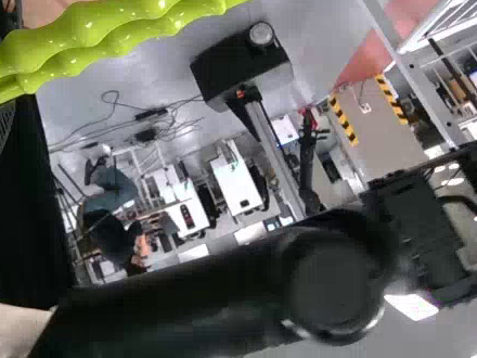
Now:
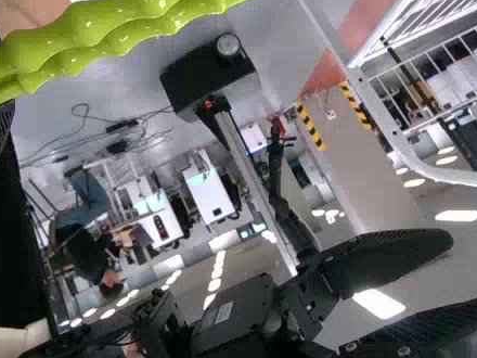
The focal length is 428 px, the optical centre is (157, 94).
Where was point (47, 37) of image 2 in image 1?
moved
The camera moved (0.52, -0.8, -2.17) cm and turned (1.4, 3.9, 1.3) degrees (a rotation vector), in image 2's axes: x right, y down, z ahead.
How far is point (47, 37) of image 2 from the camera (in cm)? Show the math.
In image 1: it moved, so can't triangulate
Estimated depth ≈ 14.6 cm
